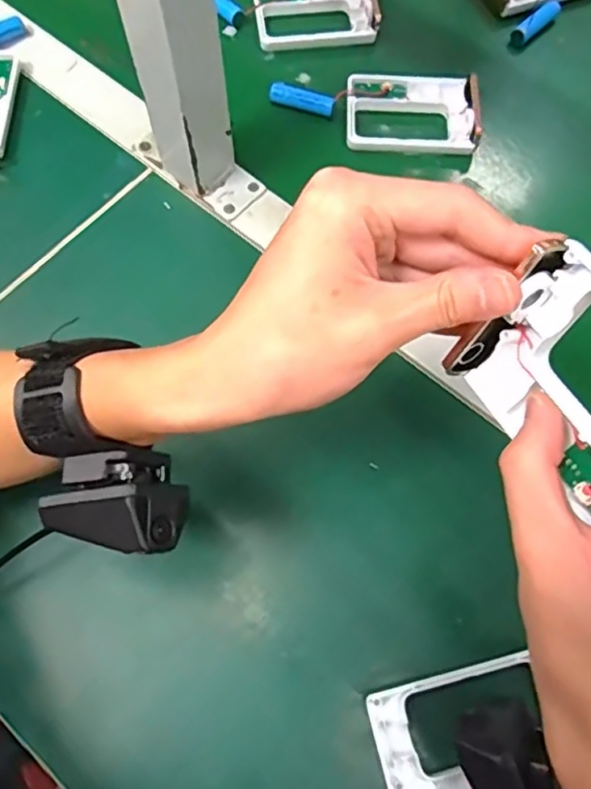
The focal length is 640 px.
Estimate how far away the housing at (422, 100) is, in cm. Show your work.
Endpoints: (346, 116), (481, 117)
Real size ≈ 10.3 cm
Size in pixels = √((481 − 346)² + (117 − 116)²) = 135 px
Distance = focal length × real size / size in pixels = 640 × 10.3 / 135 = 48.8 cm
